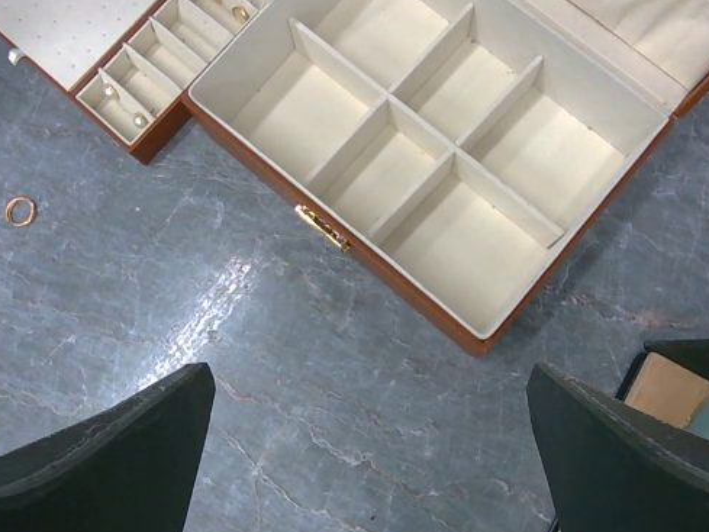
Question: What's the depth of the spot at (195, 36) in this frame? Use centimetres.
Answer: 40.3

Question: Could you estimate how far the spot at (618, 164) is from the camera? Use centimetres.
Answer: 36.6

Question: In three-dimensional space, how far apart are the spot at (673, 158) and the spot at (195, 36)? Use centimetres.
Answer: 33.4

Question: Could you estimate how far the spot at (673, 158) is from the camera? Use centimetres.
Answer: 37.0

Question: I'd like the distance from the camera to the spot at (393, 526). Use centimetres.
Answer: 34.0

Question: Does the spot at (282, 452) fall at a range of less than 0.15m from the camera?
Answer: Nope.

